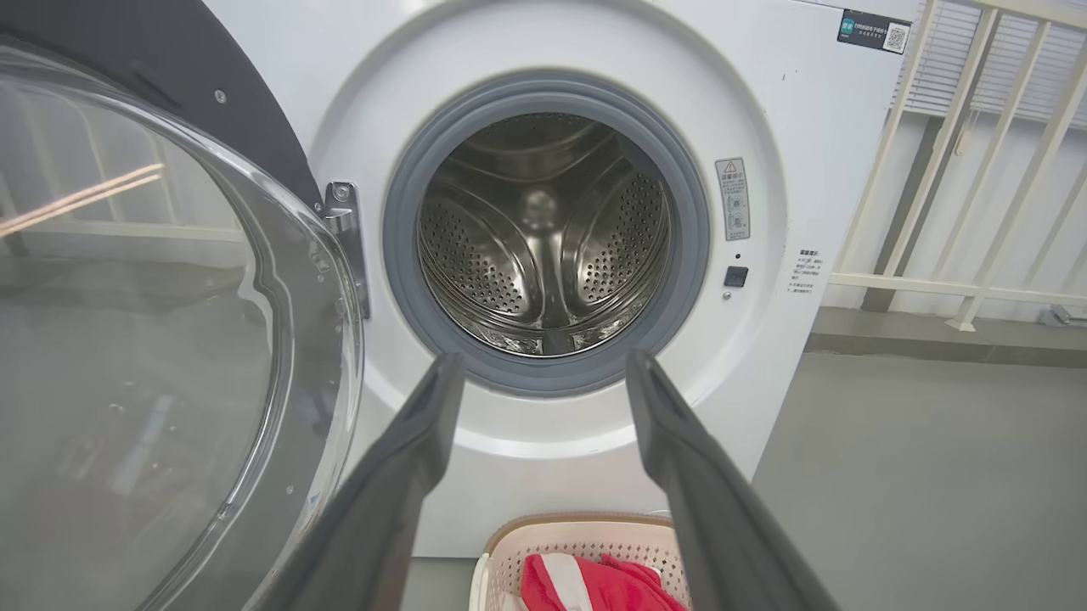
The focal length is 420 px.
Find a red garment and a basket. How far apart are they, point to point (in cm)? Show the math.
Red garment: pixel (616, 584), depth ≈ 50.4 cm
Basket: pixel (635, 537), depth ≈ 53.8 cm
Difference in the image plane ≈ 5.1 cm
Depth difference = 53.8 − 50.4 = 3.4 cm
Distance = √(difference in the image plane² + depth difference²) = √(5.1² + 3.4²) = 6.1 cm
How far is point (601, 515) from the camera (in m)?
0.548
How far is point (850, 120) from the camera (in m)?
0.331
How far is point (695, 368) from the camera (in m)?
0.476
